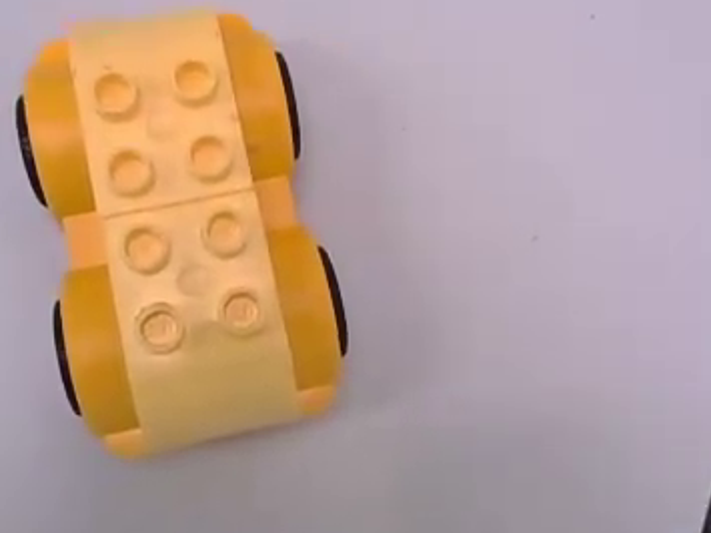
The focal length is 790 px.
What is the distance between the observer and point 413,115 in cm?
20.7

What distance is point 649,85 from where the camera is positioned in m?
0.22

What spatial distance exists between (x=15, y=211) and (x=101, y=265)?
41 mm

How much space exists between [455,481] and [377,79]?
4.10 inches

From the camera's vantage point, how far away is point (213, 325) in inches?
5.96

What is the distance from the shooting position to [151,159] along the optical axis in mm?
154

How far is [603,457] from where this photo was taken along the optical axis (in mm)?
203

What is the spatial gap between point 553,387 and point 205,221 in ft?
0.34

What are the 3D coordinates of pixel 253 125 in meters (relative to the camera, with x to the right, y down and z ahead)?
(-0.022, -0.031, 0.168)

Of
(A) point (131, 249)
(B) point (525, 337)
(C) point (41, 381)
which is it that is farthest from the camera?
(B) point (525, 337)

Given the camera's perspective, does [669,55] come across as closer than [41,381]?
No

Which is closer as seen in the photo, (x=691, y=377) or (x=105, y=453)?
(x=105, y=453)

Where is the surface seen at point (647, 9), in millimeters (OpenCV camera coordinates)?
(83, -73, 222)

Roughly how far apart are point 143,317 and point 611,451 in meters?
0.12

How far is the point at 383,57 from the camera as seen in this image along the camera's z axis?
0.681 feet

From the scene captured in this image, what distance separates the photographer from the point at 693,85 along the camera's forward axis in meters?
0.22

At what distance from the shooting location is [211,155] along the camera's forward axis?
0.16m

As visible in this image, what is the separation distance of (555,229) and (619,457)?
0.197 feet

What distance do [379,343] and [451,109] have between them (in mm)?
65

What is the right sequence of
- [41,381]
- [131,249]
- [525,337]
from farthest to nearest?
[525,337] > [41,381] > [131,249]

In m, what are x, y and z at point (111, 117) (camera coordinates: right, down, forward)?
(-0.048, -0.030, 0.152)

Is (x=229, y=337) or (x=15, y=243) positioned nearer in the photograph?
(x=229, y=337)

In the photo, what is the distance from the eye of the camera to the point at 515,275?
0.20 m
